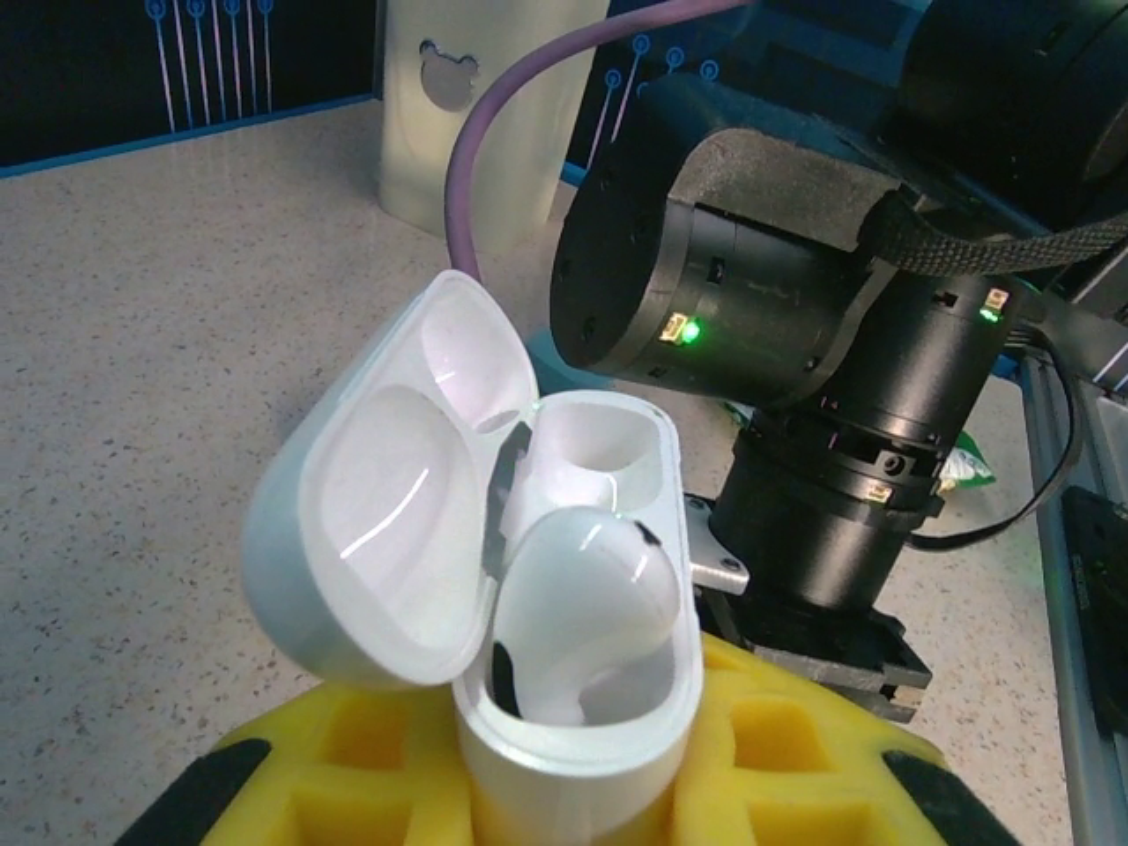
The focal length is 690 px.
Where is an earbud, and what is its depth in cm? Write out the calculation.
Position in the image: (589, 598)
Edges: (501, 587), (654, 651)
Size in the image = sqrt((654 - 501)**2 + (651 - 587)**2) = 166 px
Real size ~ 1.5 cm
Distance from the camera = focal length * real size / size in the image = 690 * 1.5 / 166 = 6.2 cm
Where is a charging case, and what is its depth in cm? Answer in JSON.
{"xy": [371, 586], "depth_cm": 5.5}
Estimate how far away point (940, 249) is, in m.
0.15
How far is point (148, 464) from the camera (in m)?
0.31
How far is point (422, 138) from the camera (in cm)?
49.8
